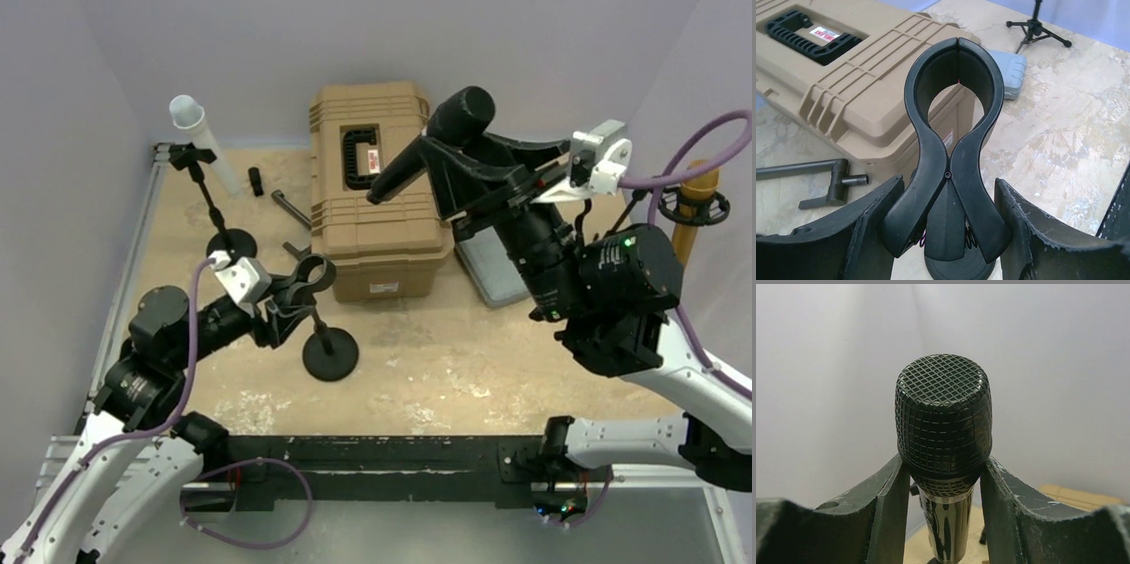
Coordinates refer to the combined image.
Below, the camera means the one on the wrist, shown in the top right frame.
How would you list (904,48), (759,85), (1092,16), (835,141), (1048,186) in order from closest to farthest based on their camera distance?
1. (835,141)
2. (904,48)
3. (759,85)
4. (1048,186)
5. (1092,16)

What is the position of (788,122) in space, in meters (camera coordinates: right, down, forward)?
(-0.332, -0.038, 0.565)

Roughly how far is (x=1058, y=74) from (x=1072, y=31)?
0.705 feet

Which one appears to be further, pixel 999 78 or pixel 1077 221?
pixel 1077 221

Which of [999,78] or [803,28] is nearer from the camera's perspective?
[999,78]

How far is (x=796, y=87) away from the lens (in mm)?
313

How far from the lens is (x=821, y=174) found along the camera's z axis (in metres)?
0.483

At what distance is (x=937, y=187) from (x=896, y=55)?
26.2cm

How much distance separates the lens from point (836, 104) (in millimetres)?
283

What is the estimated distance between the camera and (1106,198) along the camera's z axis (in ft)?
1.348

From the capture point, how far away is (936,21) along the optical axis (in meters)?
0.361

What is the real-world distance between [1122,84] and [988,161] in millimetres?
398

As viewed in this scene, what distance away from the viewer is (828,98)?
28.8cm

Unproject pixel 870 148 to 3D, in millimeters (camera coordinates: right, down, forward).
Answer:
(-77, 9, 276)

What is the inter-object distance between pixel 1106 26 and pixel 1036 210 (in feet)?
2.522

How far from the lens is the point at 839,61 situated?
0.320 meters

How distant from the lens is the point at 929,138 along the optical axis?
0.350 ft
